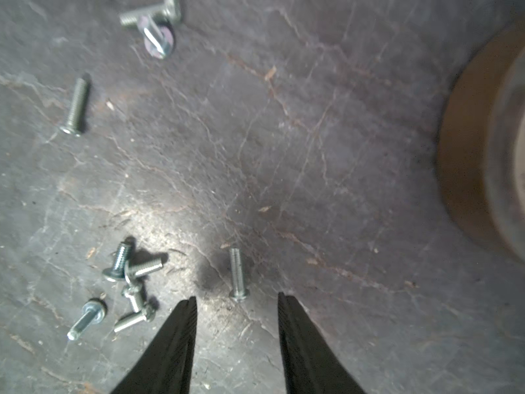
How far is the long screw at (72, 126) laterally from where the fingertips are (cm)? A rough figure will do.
Left: 7 cm.

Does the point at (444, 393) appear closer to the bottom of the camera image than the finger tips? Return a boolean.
True.

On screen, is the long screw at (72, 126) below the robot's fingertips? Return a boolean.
False.

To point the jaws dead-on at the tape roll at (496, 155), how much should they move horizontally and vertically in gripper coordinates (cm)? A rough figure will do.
Right: 9 cm, then up: 6 cm.

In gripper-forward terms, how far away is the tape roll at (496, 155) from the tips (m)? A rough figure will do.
Roughly 0.01 m.

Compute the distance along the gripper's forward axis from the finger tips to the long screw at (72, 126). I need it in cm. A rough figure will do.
Roughly 3 cm.

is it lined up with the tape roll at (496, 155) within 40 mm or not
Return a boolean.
False

